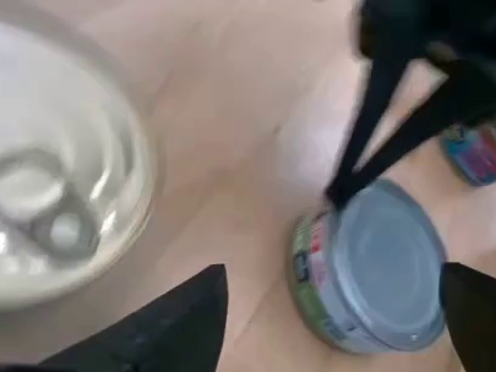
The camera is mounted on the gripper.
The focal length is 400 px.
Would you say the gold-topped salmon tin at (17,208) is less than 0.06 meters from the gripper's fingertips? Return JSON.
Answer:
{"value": false}
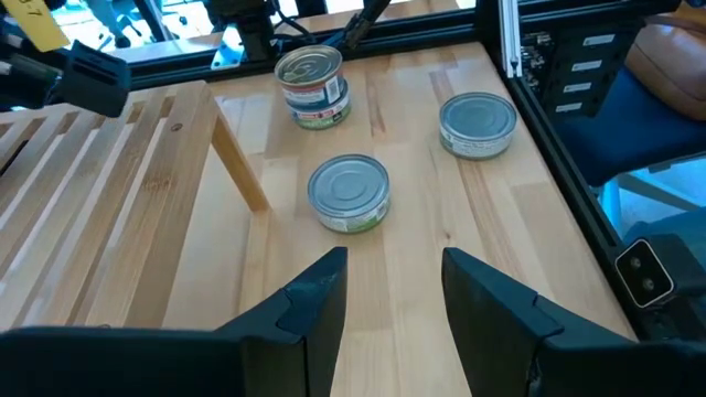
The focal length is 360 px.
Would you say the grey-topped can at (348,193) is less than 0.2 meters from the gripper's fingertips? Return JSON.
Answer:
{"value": false}
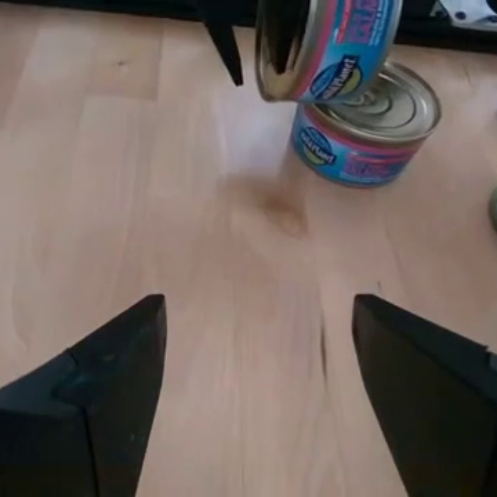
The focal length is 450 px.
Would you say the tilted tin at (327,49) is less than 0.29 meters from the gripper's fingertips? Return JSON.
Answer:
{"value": true}
